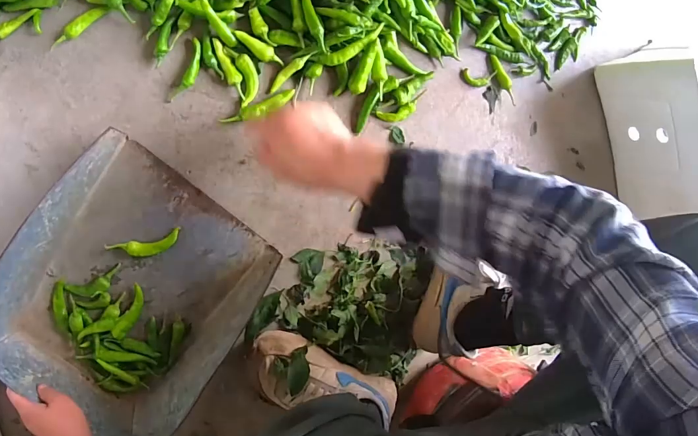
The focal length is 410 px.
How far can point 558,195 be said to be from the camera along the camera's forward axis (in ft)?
0.885

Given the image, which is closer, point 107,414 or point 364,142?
point 364,142

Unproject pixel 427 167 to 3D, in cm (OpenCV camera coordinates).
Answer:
(6.3, -4.0, 31.8)

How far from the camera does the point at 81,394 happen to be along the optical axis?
0.406 metres

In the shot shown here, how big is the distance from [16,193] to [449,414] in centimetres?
67.4

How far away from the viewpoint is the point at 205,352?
1.501ft

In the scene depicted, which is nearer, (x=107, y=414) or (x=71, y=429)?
(x=71, y=429)

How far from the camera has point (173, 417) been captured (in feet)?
1.324

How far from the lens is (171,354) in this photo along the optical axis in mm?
476

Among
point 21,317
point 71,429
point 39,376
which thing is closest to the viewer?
point 71,429

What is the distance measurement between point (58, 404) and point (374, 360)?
42.5 centimetres

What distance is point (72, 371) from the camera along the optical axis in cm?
42.9

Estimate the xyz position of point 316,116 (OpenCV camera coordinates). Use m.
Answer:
(-0.029, -0.096, 0.373)

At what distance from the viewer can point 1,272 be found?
325 mm

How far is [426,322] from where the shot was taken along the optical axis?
22.69 inches

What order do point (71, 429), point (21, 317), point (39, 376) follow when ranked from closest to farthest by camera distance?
point (71, 429), point (39, 376), point (21, 317)

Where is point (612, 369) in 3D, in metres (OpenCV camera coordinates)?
(0.153, 0.079, 0.181)

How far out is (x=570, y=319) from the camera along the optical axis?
0.798 ft

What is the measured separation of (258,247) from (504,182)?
12.59 inches

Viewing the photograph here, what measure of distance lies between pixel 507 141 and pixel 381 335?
36.4 centimetres

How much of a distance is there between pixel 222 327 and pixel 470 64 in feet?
1.694

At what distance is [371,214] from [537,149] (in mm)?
419
